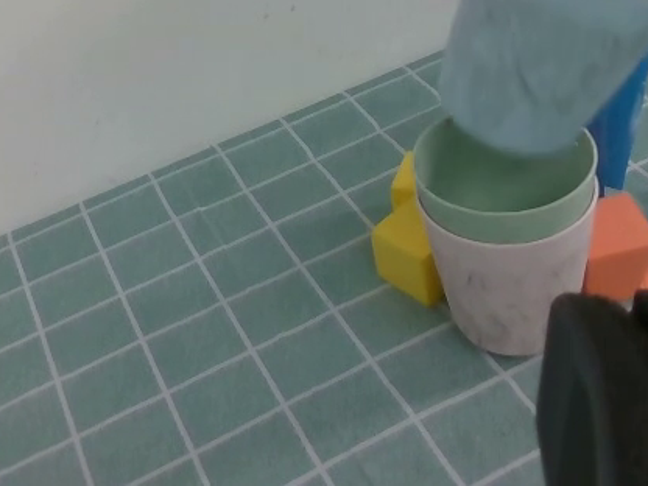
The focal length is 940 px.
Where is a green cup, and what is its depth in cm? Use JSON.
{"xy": [483, 193], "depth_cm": 47.0}
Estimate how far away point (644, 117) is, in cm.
59.9
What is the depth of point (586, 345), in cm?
9.9
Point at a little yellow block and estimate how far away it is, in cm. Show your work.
Pixel: (404, 259)
Endpoints: (390, 214), (415, 298)
Size in pixels = sqrt((415 - 390)**2 + (298 - 214)**2) = 88 px
Actual size ~ 4.6 cm
Distance from the camera = focal length * actual size / size in pixels = 940 * 4.6 / 88 = 49.1 cm
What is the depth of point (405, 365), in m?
0.476
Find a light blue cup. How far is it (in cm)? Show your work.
Pixel: (550, 35)
Endpoints: (458, 7), (624, 79)
Size in pixels = sqrt((624 - 458)**2 + (79 - 7)**2) = 181 px
Actual size ~ 7.0 cm
Distance from the camera = focal length * actual size / size in pixels = 940 * 7.0 / 181 = 36.4 cm
